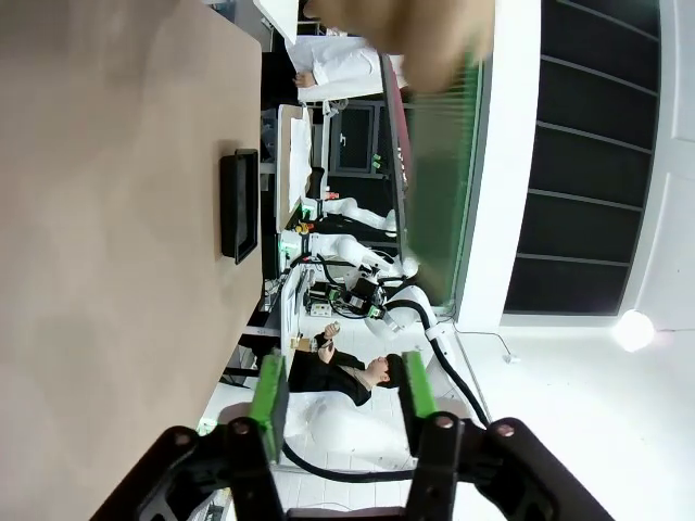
(1) Distance of pixel x=538, y=268 from the lens? Give it in meters.
Solution: It's roughly 4.92 m from the lens.
(2) Distance of pixel x=605, y=405 from the lens? Give it in meters.
Solution: It's roughly 3.51 m from the lens.
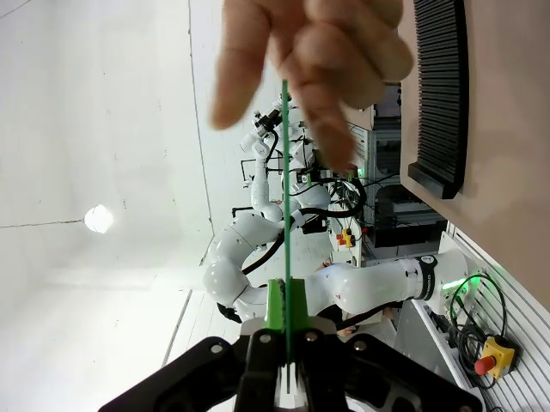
(3) Distance of pixel x=11, y=148 from the lens? Give it in meters.
Solution: It's roughly 3.85 m from the lens.
(4) Distance of pixel x=386, y=246 from the lens? Give it in meters.
Solution: It's roughly 2.22 m from the lens.
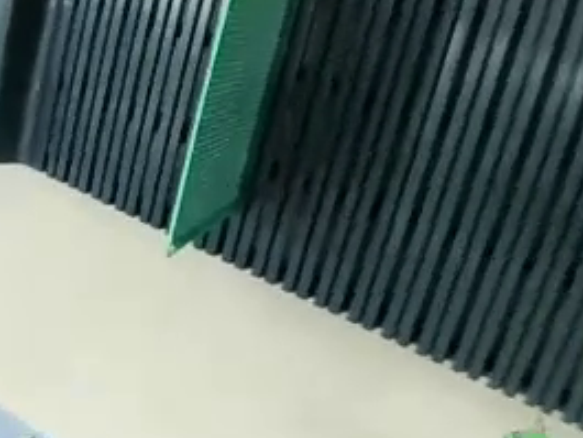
(5) Distance of pixel x=467, y=348 from the lens? Give it in meters.
Solution: It's roughly 0.30 m from the lens.
(6) Distance of pixel x=410, y=344 from the lens? Give it in meters.
Solution: It's roughly 0.32 m from the lens.
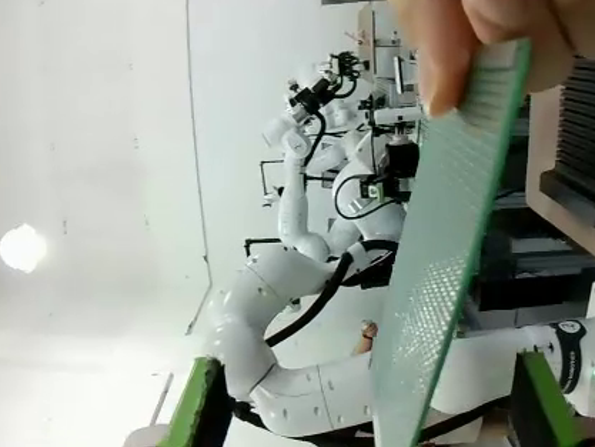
(7) Distance of pixel x=166, y=282 from the lens? Give it in meters.
Solution: It's roughly 5.68 m from the lens.
(8) Distance of pixel x=256, y=93 from the lens? Give it in meters.
Solution: It's roughly 4.96 m from the lens.
